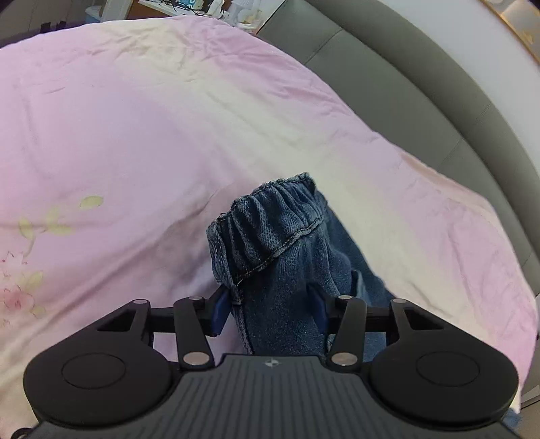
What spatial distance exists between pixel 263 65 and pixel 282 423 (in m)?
0.630

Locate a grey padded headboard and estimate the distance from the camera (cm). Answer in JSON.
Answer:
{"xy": [421, 91], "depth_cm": 75.4}

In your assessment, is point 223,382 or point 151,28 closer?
point 223,382

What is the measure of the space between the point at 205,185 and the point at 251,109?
0.217 metres

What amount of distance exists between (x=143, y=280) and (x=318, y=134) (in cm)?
42.2

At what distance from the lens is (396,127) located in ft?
2.645

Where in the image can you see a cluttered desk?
(176, 4)

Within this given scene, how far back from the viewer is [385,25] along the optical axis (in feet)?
2.349

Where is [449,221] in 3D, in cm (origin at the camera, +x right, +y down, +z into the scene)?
(46.7, -0.5, 55.5)

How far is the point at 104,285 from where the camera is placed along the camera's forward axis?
15.9 centimetres

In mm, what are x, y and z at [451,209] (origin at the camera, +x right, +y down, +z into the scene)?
(508, -41, 591)

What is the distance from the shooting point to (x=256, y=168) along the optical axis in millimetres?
331

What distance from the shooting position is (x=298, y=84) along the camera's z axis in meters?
0.538

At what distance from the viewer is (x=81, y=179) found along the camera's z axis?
18.1cm

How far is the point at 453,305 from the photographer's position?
1.248 feet

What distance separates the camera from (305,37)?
842 millimetres

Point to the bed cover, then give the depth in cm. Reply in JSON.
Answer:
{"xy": [134, 134], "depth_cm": 24.3}

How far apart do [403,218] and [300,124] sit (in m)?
0.277

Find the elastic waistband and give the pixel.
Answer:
[270,216]

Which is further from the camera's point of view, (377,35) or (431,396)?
(377,35)
